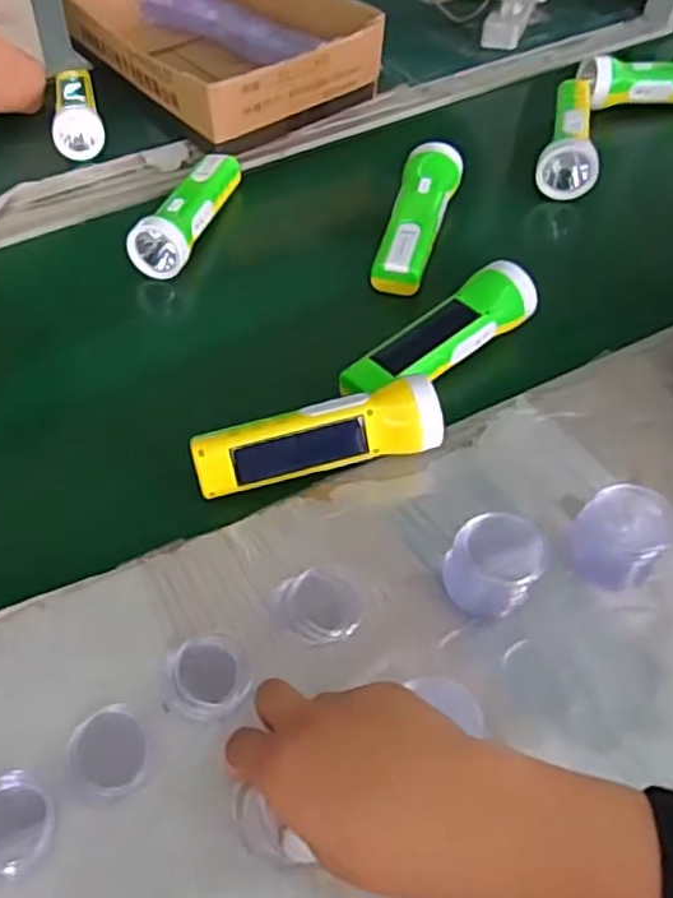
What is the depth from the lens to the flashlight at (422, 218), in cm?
66.5
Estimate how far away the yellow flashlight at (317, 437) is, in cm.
50.2
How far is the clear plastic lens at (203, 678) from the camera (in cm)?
41.6
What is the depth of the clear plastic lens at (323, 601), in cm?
44.8
